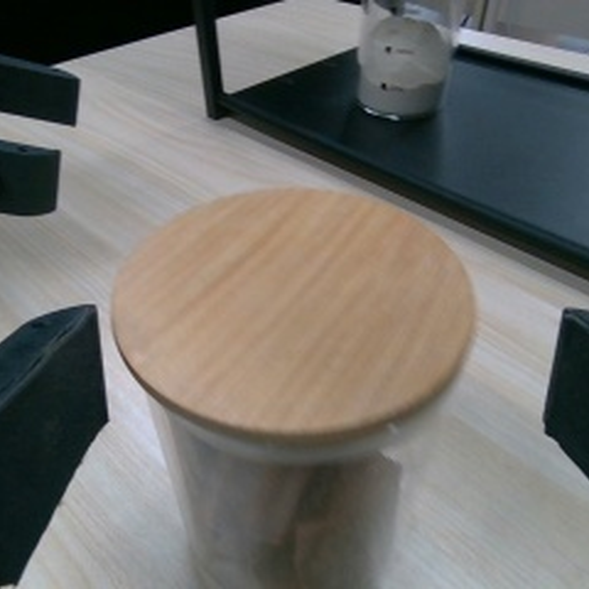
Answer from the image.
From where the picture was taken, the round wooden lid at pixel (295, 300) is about 9.8 centimeters away.
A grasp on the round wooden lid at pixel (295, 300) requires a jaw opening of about 6.4 centimeters.
